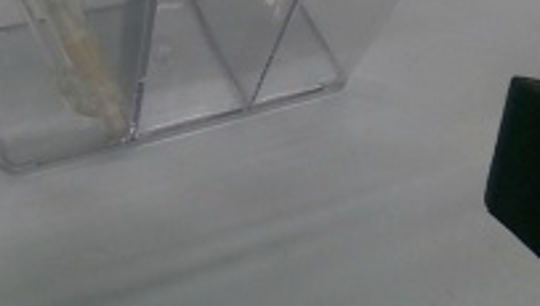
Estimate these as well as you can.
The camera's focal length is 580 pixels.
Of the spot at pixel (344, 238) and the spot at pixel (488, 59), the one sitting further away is the spot at pixel (488, 59).
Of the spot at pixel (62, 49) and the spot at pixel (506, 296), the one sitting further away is the spot at pixel (506, 296).
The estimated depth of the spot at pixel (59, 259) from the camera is 16 cm.
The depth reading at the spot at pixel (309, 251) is 18 cm.
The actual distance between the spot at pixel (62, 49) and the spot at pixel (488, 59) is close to 17 cm.
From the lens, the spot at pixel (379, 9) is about 18 cm away.
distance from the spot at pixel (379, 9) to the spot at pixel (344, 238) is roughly 7 cm
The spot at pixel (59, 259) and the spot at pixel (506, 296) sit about 13 cm from each other.
